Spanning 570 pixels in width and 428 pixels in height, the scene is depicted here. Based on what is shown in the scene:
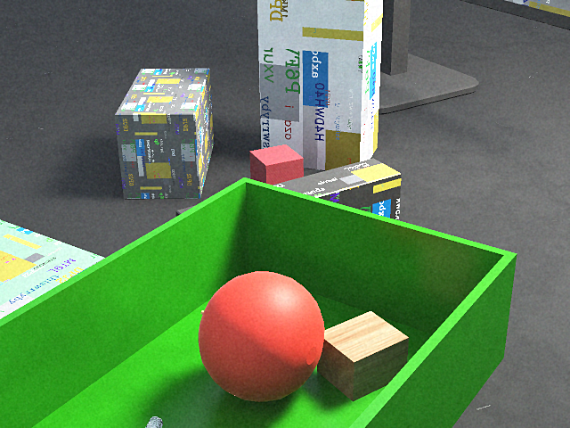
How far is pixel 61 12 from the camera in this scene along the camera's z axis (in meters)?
1.36

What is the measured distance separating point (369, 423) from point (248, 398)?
117mm

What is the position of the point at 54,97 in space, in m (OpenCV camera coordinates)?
(-0.269, -0.136, 0.986)

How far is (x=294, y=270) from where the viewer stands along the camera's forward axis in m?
0.60

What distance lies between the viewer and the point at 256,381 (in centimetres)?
45.4

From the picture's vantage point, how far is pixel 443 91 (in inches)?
37.66

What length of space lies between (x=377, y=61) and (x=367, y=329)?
0.35 m

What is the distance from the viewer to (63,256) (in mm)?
611

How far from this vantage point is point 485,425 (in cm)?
47.3

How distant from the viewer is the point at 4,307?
21.72 inches

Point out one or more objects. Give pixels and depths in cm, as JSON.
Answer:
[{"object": "block", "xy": [362, 355], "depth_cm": 48.2}]

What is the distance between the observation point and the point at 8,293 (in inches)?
22.29

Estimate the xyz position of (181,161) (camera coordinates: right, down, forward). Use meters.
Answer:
(-0.089, -0.045, 0.722)

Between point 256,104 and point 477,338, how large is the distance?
53.9 cm

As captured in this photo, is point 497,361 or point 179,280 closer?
point 497,361

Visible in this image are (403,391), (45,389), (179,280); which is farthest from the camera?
(179,280)

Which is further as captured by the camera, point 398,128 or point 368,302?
point 398,128

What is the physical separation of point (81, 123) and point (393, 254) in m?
0.48
